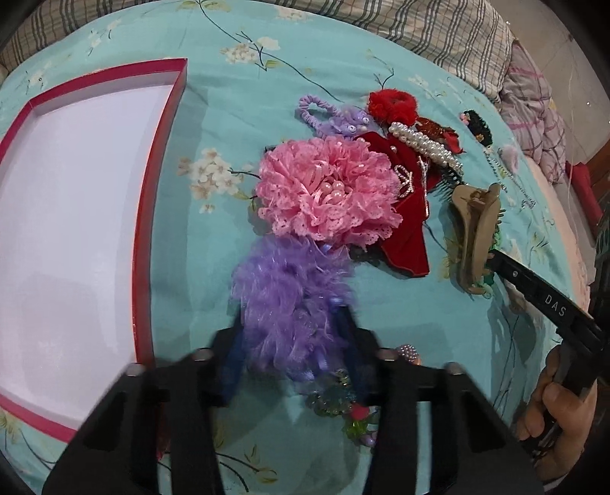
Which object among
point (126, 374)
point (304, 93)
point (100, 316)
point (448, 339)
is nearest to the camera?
point (126, 374)

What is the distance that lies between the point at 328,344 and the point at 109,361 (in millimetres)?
121

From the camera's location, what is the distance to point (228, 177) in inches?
6.06

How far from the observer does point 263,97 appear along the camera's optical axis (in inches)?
7.53

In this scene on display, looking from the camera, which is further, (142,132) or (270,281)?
(142,132)

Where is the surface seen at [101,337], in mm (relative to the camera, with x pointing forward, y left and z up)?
(93, 109, -50)

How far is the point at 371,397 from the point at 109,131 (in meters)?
0.241

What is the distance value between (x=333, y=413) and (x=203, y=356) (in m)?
0.084

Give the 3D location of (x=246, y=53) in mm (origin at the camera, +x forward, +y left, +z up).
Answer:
(195, 54, 224)

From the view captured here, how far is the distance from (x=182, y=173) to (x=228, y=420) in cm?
15.6

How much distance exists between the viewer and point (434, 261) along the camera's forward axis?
0.514ft

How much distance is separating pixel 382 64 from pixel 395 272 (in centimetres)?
29.9

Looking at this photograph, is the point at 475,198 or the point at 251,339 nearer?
the point at 251,339

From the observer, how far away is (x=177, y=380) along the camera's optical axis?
0.063 m

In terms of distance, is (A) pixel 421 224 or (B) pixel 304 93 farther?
(B) pixel 304 93

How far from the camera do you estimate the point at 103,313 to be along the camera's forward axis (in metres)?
0.098

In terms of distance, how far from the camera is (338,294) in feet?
0.358

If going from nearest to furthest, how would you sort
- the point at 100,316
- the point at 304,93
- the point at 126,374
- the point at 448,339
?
1. the point at 126,374
2. the point at 100,316
3. the point at 448,339
4. the point at 304,93

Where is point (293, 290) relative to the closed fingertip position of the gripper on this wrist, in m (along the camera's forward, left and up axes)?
(-0.025, 0.000, 0.016)

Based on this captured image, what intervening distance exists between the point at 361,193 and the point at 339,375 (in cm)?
10.5

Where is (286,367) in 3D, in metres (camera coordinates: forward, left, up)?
(0.095, 0.003, -0.053)

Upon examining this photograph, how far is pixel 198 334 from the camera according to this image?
114mm

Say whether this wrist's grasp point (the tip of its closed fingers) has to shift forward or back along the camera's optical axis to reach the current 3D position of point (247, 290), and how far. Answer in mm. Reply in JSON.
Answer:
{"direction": "back", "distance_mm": 22}

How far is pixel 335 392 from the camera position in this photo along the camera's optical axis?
11.4 cm

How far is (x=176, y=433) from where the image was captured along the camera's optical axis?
0.042 meters

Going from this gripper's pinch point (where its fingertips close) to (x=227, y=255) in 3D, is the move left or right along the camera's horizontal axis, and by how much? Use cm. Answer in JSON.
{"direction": "left", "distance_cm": 3.9}

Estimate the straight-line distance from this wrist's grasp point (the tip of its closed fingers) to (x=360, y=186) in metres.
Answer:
0.081
